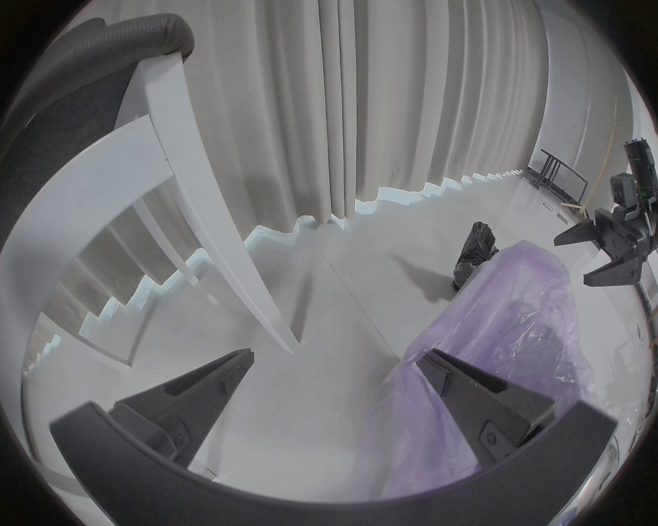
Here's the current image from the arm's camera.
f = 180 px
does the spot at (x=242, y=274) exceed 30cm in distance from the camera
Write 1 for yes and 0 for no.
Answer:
0
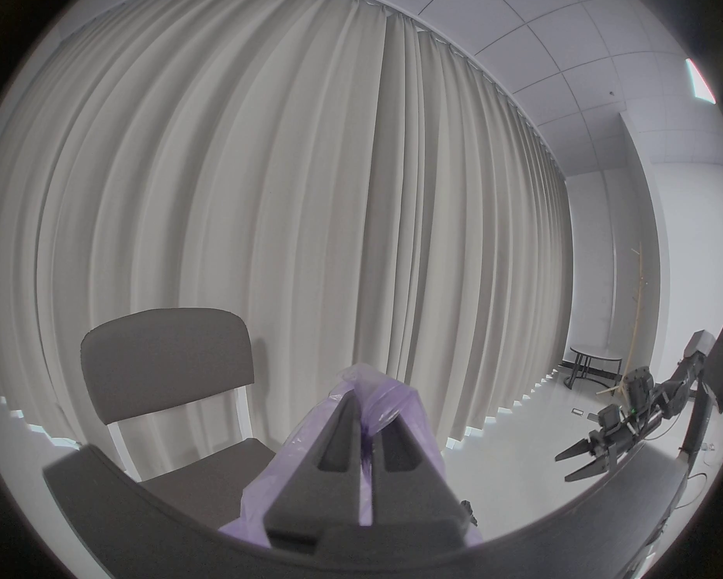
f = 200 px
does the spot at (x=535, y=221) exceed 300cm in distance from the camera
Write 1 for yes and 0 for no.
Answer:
0
